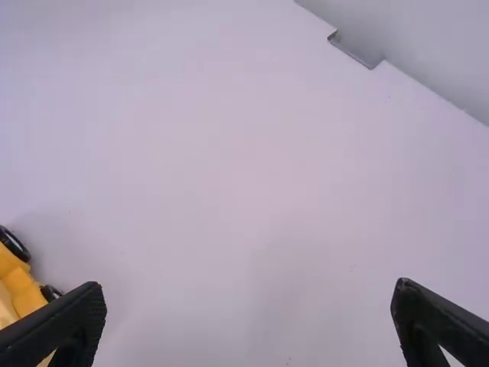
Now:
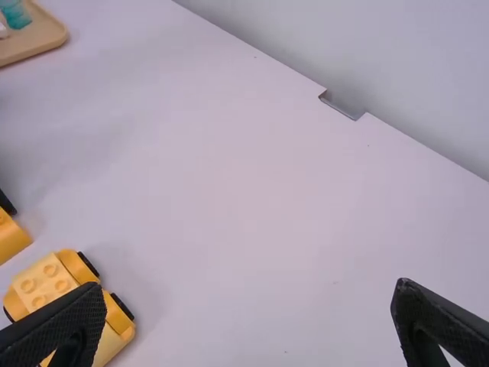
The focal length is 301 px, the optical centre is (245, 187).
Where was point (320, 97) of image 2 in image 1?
[329, 38]
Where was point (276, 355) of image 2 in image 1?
[274, 365]
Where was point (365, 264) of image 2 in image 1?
[385, 246]
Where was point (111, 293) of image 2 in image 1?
[44, 283]
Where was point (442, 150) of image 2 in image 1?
[468, 111]
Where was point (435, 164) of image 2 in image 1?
[463, 126]
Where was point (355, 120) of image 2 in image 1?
[371, 69]
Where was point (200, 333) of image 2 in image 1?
[171, 336]
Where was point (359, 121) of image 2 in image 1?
[375, 71]
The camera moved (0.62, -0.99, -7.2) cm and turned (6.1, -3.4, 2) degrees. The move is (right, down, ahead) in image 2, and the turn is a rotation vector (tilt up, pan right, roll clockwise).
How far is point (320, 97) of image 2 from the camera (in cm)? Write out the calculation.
Same point in image 1: (329, 38)
Lens distortion: small
Without the rotation = (329, 38) rotated by (-6.1, 3.4, -2) degrees = (340, 71)
Parallax in y = 71 - 97 = -26 px
Pixels from centre = 71 - 187 = -116 px
Depth = (focal length * move down - pixels from centre * move ahead) / parallax = (301 * (-0.99) - (-116) * (-7.2)) / (-26) = (-297.99 - 835.2) / (-26) = -1133.19 / (-26) = 43.6 cm
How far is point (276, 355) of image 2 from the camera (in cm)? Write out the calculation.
Same point in image 1: (274, 365)
Lens distortion: small
Without the rotation = (274, 365) rotated by (-6.1, 3.4, -2) degrees = (302, 412)
Parallax in y = 412 - 355 = 57 px
Pixels from centre = 412 - 187 = 225 px
Depth = (focal length * move down - pixels from centre * move ahead) / parallax = (301 * (-0.99) - 225 * (-7.2)) / 57 = (-297.99 - (-1620)) / 57 = 1322.01 / 57 = 23.2 cm
